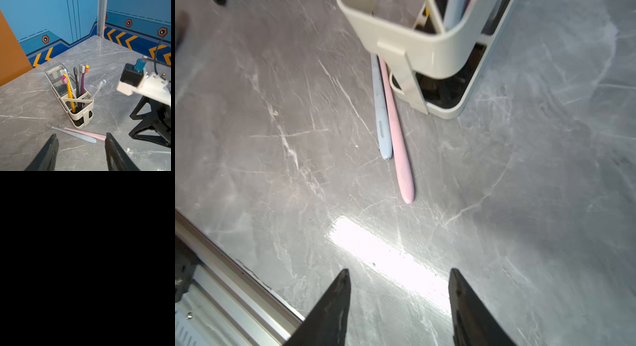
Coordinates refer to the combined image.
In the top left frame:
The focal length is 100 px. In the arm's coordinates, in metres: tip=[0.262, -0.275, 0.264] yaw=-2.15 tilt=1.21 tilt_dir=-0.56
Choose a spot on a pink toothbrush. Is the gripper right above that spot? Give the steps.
Pink toothbrush: pixel (87, 133)
Spot straight below the gripper: (86, 163)
Error right in the image ≈ 0.003 m
Error up in the image ≈ 0.075 m
Image right, in the arm's axes = (cos(yaw), sin(yaw)) = (cos(-2.15), sin(-2.15)) = (-0.547, -0.837)
Image up, in the arm's axes = (-sin(yaw), cos(yaw)) = (0.837, -0.547)
Move = error right × image right + error up × image up = 0.003 × (-0.547, -0.837) + 0.075 × (0.837, -0.547) = (0.061, -0.044) m
Target = tip + move = (0.262, -0.275) + (0.061, -0.044) = (0.323, -0.319) m
Length of the move = √(0.061² + (-0.044)²) = 0.075 m
Lined up (within 0.02 m)? 0.075 ≥ 0.02, so no
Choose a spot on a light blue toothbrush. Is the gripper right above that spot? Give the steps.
Light blue toothbrush: pixel (75, 134)
Spot straight below the gripper: (86, 163)
Error right in the image ≈ -0.036 m
Error up in the image ≈ 0.072 m
Image right, in the arm's axes = (cos(yaw), sin(yaw)) = (cos(-2.15), sin(-2.15)) = (-0.547, -0.837)
Image up, in the arm's axes = (-sin(yaw), cos(yaw)) = (0.837, -0.547)
Move = error right × image right + error up × image up = -0.036 × (-0.547, -0.837) + 0.072 × (0.837, -0.547) = (0.080, -0.009) m
Target = tip + move = (0.262, -0.275) + (0.080, -0.009) = (0.342, -0.284) m
Length of the move = √(0.080² + (-0.009)²) = 0.081 m
Lined up (within 0.02 m)? 0.081 ≥ 0.02, so no
